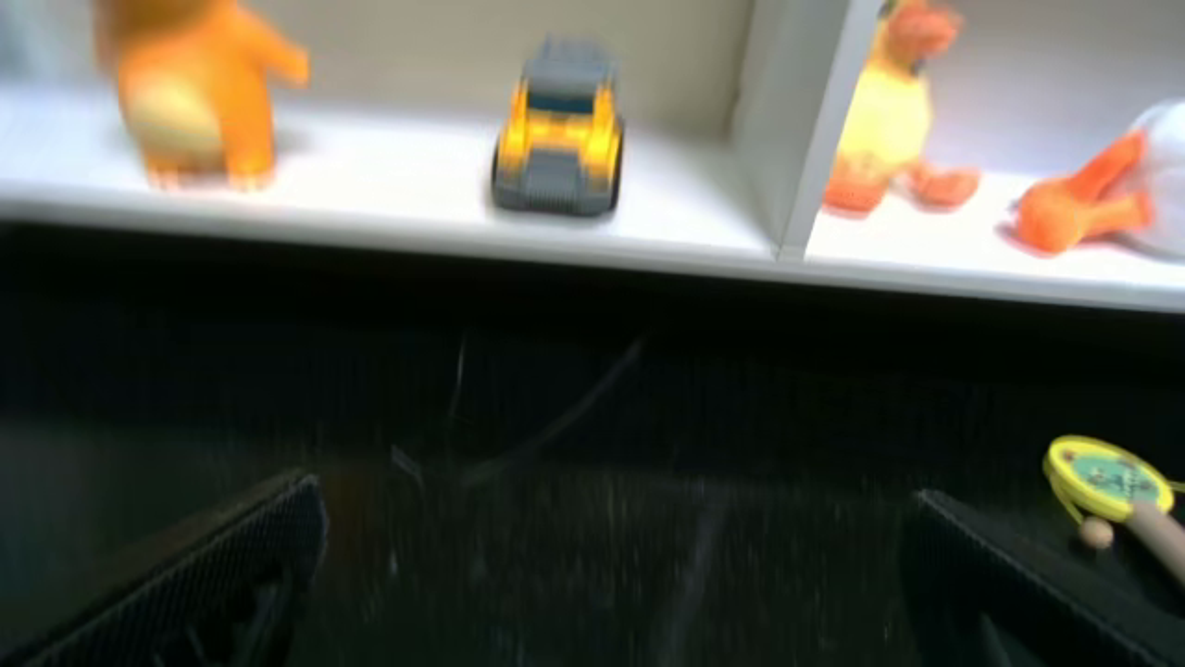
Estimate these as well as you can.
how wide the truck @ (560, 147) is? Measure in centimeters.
Somewhere near 5.9cm.
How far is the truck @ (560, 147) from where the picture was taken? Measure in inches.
About 11.6in.
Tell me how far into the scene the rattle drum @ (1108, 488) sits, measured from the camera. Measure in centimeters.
It's 30.4cm away.
